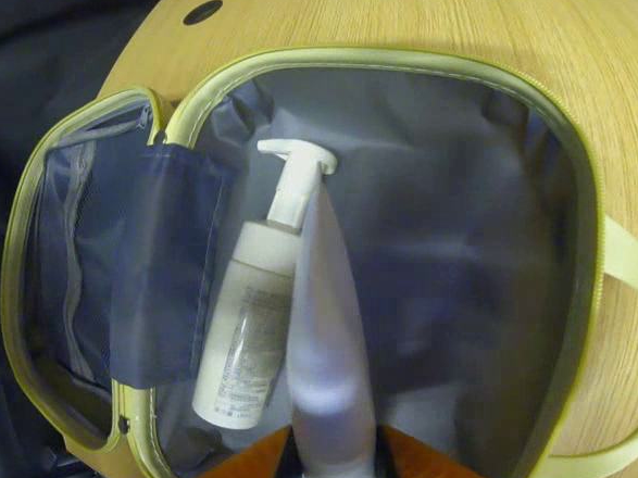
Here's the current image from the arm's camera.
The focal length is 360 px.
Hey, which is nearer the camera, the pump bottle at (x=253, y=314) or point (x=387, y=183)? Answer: The pump bottle at (x=253, y=314).
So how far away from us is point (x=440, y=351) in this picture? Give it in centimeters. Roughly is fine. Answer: 17 cm.
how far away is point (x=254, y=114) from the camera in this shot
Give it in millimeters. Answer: 203 mm.
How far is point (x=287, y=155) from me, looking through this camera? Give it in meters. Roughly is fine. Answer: 0.19 m.
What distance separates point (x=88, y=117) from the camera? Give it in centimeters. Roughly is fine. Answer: 23 cm.
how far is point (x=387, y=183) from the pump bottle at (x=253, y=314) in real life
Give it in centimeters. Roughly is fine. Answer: 11 cm.
